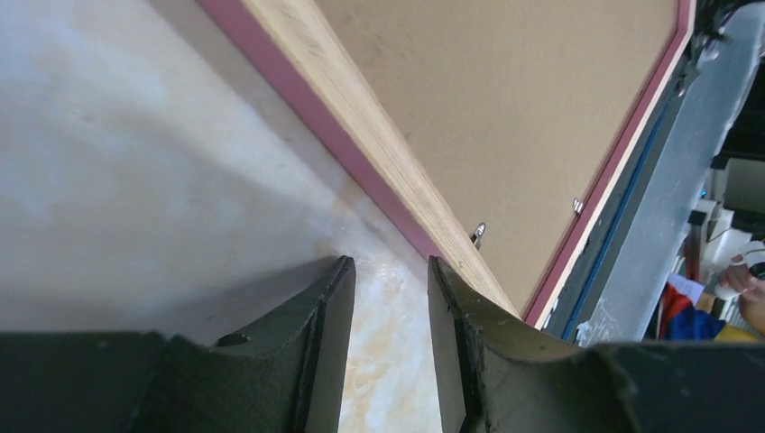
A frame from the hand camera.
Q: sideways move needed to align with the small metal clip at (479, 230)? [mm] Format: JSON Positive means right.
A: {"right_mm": 47}
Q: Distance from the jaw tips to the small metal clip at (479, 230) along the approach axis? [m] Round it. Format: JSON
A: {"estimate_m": 0.04}
